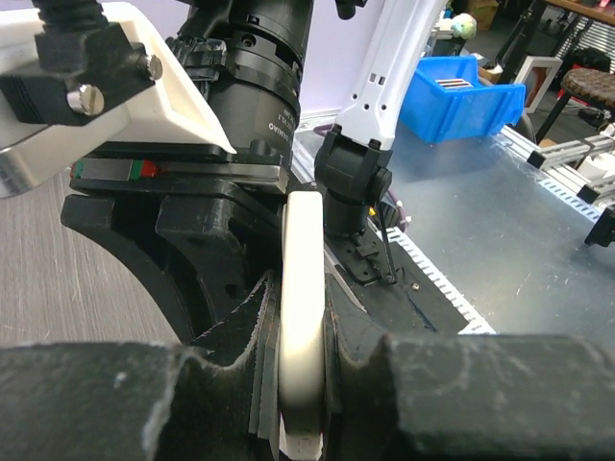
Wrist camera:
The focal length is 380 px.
Between the spot at pixel [129, 170] and the spot at pixel [294, 396], the greater distance from the camera belongs to the spot at pixel [129, 170].
Taking depth into account, the spot at pixel [432, 314] and the spot at pixel [583, 278] are 0.255 m apart.
The distance from the camera to the spot at pixel [217, 157] is 0.114 m.
A straight line from the spot at pixel [129, 170] to the spot at pixel [410, 48] would be 0.343 m long.
From the camera's viewpoint, the closer of the spot at pixel [8, 127] and the spot at pixel [583, 278] is the spot at pixel [8, 127].
The spot at pixel [410, 48] sits 0.374 m from the camera.
